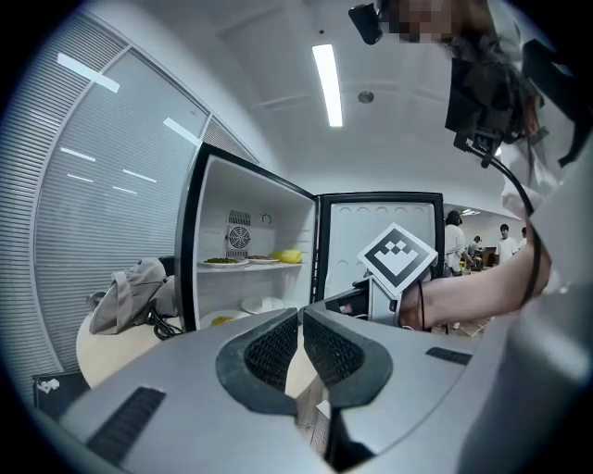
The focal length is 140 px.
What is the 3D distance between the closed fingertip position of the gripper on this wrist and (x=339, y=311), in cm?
7.7

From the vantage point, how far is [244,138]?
1757mm

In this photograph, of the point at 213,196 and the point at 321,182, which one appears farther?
the point at 321,182

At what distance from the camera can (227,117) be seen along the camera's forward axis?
54.81 inches

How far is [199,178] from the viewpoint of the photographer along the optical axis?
22.6cm

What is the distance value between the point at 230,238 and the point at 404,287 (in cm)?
50.2

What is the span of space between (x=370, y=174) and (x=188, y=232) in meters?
3.016

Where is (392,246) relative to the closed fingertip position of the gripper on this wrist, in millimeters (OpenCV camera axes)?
(97, -44, 29)

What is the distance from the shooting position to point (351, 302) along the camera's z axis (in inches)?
6.17

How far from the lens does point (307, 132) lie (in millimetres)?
2650

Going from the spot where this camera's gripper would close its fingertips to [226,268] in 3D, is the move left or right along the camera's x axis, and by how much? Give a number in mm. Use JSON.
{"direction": "left", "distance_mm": 181}

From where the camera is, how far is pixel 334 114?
1.569m

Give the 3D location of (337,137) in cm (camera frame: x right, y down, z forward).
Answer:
(89.8, -227.9, 270.5)

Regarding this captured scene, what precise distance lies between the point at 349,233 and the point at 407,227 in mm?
186

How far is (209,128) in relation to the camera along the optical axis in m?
1.176

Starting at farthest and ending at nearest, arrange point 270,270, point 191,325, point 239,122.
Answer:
point 239,122, point 270,270, point 191,325

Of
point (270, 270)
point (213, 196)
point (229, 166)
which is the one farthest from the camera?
point (270, 270)

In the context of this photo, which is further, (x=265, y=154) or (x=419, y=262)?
(x=265, y=154)

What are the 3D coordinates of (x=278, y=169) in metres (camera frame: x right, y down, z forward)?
(-0.412, -1.440, 2.765)

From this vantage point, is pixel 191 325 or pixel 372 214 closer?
pixel 191 325

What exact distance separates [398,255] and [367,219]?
329 mm

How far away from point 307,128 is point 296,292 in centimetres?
323.9

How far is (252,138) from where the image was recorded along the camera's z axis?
1.928 m

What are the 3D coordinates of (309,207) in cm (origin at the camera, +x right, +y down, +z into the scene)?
(4.2, -11.4, 52.0)

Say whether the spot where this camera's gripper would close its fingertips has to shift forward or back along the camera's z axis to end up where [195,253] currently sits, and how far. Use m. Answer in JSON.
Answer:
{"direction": "forward", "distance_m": 0.116}

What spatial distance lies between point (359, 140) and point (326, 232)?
318.0cm

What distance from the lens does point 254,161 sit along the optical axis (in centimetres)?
206.1
